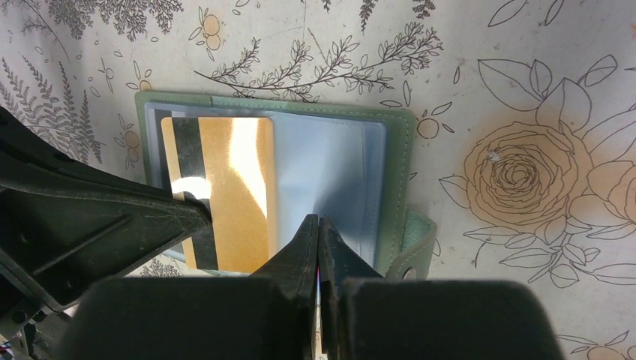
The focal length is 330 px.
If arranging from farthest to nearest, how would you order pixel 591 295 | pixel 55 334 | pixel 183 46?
pixel 55 334
pixel 183 46
pixel 591 295

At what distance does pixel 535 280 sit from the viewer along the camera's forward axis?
12.6 centimetres

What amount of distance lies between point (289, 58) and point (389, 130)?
0.056 m

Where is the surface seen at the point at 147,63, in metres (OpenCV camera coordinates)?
(-0.099, -0.068, 0.183)

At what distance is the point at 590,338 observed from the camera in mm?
122

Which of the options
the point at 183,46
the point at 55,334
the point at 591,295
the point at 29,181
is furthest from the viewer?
the point at 55,334

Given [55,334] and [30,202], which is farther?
[55,334]

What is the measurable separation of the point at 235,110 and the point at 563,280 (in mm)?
158

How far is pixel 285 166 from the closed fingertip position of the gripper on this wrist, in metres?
0.031

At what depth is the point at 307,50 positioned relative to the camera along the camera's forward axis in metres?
0.141

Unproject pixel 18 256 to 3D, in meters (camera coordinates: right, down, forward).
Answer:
(-0.137, 0.033, 0.145)

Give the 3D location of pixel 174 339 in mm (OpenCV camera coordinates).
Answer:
(-14, 15, 30)

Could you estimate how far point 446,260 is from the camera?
0.139 meters

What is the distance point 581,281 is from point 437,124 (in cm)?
7.9

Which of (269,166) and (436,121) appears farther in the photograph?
(269,166)

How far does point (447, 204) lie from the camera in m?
0.132

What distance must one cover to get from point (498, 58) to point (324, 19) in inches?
2.73

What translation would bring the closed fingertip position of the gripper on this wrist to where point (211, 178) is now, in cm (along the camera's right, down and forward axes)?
(-5.4, -2.1, 1.4)

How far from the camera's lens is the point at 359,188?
5.58 inches

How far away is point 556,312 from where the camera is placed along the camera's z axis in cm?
12.5

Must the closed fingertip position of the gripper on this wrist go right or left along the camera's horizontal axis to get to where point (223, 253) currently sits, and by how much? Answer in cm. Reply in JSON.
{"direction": "left", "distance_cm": 5.2}

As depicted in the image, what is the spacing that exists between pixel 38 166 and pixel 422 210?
7.02 inches

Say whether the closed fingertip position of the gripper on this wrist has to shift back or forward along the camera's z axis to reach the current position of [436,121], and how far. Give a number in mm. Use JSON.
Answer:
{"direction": "back", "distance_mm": 23}

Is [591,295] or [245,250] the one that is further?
[245,250]

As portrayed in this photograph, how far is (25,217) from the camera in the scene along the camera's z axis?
150mm

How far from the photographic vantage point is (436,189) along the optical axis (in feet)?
0.435
